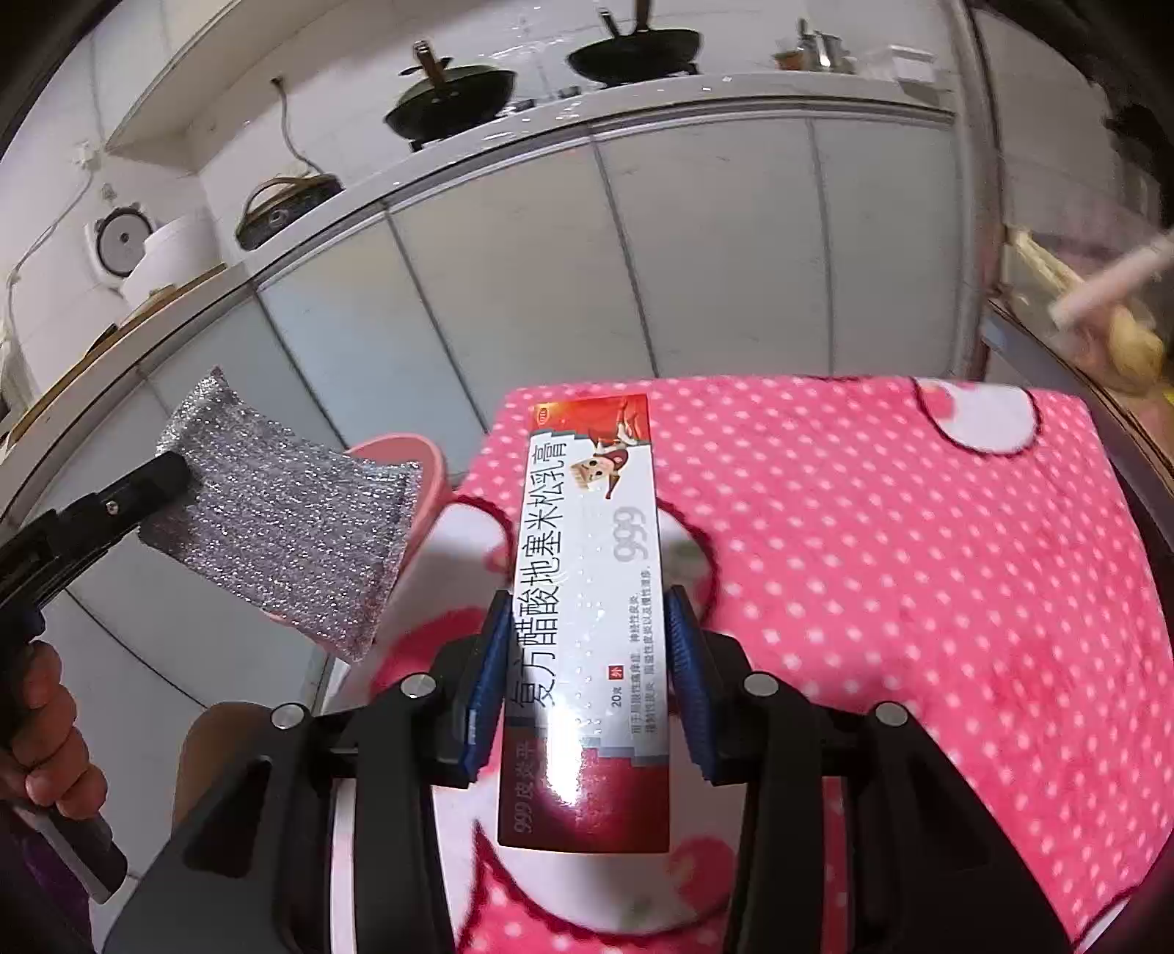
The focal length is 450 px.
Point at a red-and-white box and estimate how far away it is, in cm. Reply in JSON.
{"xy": [585, 756], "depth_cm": 8.6}
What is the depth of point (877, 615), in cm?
18.0
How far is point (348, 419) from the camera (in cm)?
97.4
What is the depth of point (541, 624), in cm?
10.6
